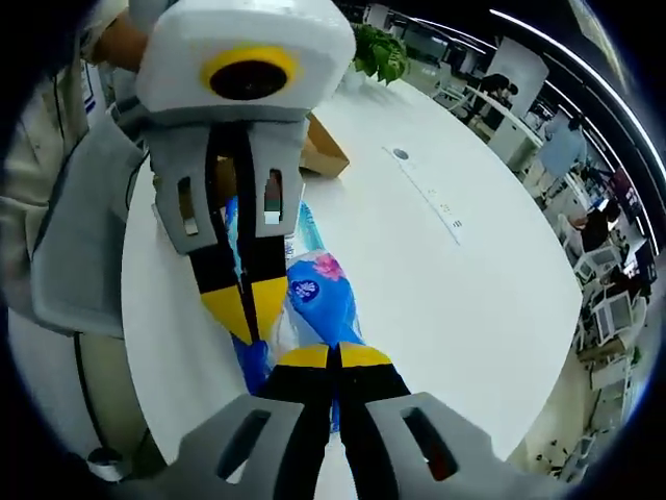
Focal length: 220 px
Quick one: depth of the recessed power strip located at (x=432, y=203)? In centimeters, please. The camera is 40.2 cm from the recessed power strip located at (x=432, y=203).
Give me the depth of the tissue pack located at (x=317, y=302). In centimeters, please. Around 13.4 cm.
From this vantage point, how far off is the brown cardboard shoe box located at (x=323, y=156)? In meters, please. Close to 0.315 m.
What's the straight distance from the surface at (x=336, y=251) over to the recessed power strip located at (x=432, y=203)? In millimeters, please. The distance is about 233 mm.
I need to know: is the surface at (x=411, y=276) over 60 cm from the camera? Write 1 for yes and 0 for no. 0
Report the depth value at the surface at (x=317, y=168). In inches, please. 13.2 in.
